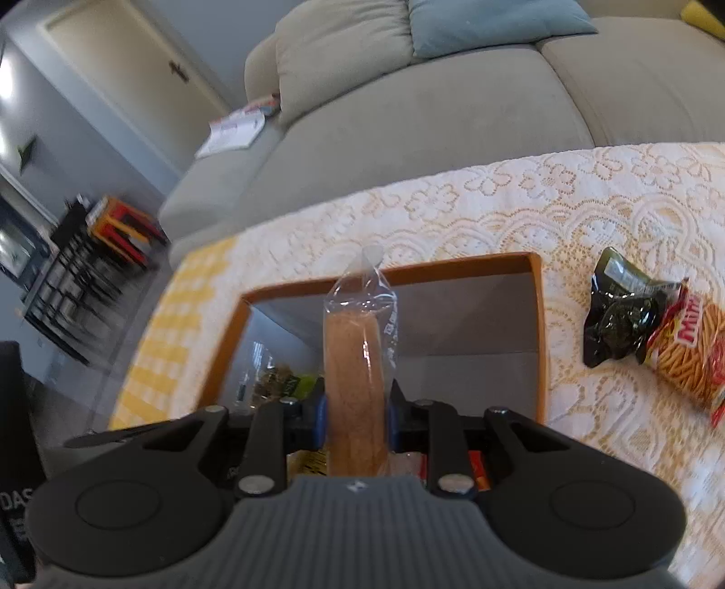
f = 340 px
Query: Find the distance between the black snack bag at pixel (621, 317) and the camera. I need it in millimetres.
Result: ~183 millimetres
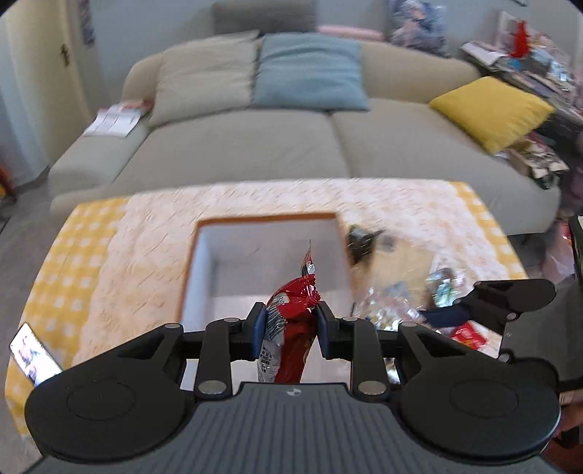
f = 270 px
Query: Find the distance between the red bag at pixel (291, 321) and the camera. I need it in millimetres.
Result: ~130 millimetres
